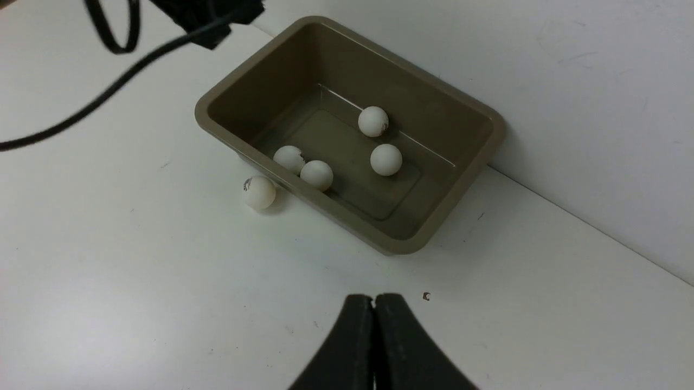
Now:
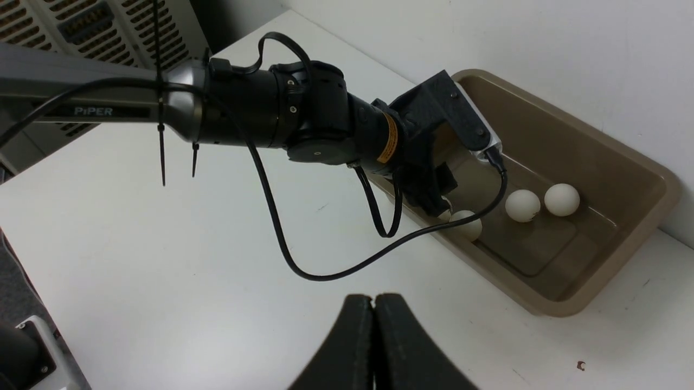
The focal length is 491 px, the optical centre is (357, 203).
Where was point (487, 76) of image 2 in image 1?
[328, 22]
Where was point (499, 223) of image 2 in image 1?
[350, 172]
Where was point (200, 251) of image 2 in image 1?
[19, 225]
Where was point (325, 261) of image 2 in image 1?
[169, 222]
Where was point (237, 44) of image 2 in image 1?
out of view
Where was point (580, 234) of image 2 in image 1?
[424, 177]
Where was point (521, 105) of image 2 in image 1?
[364, 52]
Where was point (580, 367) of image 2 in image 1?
[425, 298]
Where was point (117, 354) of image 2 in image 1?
out of view
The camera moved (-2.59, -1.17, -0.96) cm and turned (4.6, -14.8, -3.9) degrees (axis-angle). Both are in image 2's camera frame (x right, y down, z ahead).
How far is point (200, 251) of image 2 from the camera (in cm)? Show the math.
Same point in image 1: (19, 225)
Lens distortion: small
Without the rotation = (19, 225) rotated by (-4.6, 14.8, 3.9) degrees = (178, 243)
Disparity in x = 178 - 200 = -22 px
Pixels from centre = 178 - 357 = -179 px
Depth = (focal length * move right - pixels from centre * move ahead) / disparity = (491 * (-2.59) - (-179) * (-0.96)) / (-22) = (-1271.69 - 171.84) / (-22) = -1443.53 / (-22) = 65.6 cm
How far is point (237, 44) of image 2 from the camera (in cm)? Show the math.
Same point in image 1: out of view, so can't triangulate
Estimated depth: about 91.5 cm
